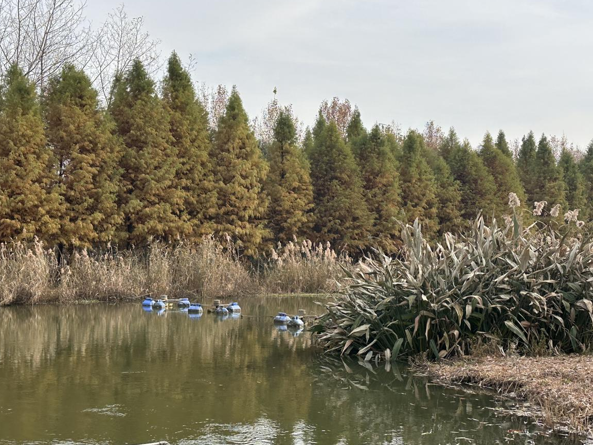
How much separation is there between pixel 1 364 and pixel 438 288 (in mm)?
4681

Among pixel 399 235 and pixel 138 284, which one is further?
pixel 399 235

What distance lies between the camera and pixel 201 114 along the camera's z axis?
67.5 feet

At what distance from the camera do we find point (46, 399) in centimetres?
578

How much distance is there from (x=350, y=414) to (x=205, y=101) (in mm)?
32951

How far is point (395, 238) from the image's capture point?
2390cm

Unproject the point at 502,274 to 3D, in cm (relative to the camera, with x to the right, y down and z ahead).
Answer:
(225, 57, 776)

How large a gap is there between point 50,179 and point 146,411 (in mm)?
12490

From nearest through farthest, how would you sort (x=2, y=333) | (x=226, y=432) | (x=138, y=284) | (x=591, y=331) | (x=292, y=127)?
(x=226, y=432) < (x=591, y=331) < (x=2, y=333) < (x=138, y=284) < (x=292, y=127)

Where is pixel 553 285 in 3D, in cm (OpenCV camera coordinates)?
(286, 70, 792)

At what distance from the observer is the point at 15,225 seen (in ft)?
51.5

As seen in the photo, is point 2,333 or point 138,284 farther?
point 138,284

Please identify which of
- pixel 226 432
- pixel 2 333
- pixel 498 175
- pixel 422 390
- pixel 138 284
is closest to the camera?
pixel 226 432

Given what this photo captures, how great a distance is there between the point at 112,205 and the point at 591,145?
2347 centimetres

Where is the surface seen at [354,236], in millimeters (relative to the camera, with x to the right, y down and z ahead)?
(1797, 450, 22206)

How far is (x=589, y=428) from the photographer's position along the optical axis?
4719mm

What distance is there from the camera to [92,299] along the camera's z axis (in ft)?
48.3

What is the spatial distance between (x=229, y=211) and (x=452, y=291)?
43.3 ft

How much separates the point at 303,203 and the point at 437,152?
385 inches

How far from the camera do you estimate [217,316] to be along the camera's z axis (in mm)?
12572

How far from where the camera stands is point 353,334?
26.0ft

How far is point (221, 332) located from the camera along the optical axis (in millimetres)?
10315

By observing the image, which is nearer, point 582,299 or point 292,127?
point 582,299
